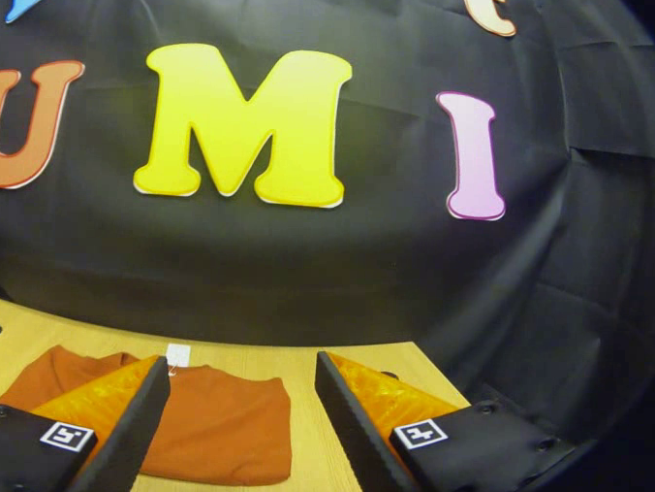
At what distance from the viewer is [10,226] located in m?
0.363

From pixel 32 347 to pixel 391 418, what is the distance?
0.653 meters

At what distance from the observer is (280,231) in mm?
518

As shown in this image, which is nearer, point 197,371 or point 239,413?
point 239,413

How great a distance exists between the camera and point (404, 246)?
0.601 metres

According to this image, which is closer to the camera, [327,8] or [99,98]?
[99,98]

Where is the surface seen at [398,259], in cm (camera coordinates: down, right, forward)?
(3.2, 14.3, 61.0)

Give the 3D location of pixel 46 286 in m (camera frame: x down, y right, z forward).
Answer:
(0.118, -0.579, 0.454)

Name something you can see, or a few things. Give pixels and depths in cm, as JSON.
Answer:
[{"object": "garment", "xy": [222, 423], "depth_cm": 36.7}]

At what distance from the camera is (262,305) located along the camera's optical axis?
58.2 cm

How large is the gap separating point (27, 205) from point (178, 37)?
45.4 centimetres

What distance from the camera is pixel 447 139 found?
568 mm

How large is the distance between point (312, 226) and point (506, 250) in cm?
50.9

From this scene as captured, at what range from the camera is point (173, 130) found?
419 millimetres

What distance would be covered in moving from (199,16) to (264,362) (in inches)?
30.01

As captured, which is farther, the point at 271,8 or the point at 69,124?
the point at 271,8

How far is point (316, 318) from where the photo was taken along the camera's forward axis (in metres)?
0.636

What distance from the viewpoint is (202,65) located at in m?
0.405
